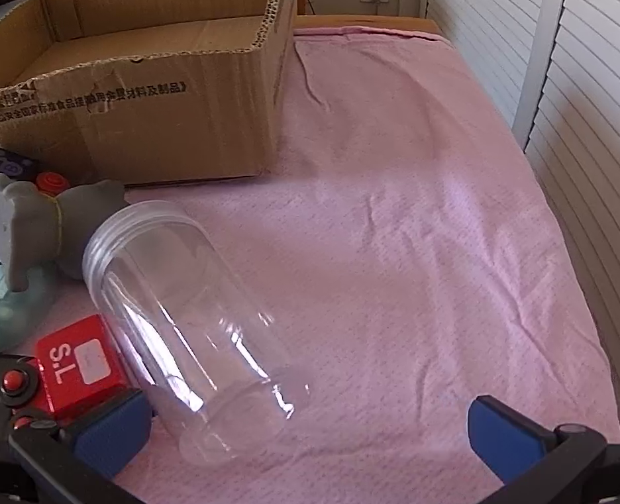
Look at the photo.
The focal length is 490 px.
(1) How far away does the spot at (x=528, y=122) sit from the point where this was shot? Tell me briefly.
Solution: I'd estimate 62.5 centimetres.
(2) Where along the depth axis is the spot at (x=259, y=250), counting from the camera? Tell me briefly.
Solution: 22.9 centimetres, roughly.
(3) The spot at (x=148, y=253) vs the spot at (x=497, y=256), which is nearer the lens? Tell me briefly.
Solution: I'd say the spot at (x=148, y=253).
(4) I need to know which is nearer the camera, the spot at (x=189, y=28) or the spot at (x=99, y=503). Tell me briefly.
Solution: Closer: the spot at (x=99, y=503)
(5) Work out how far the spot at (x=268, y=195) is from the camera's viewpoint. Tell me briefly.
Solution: 25.3 centimetres, roughly.
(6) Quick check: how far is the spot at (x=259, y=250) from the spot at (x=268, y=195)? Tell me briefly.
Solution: roughly 3.7 centimetres
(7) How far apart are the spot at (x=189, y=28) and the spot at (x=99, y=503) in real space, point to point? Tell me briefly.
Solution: My estimate is 42.4 centimetres.
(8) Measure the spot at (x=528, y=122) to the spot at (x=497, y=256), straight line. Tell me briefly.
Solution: Best guess: 49.8 centimetres.
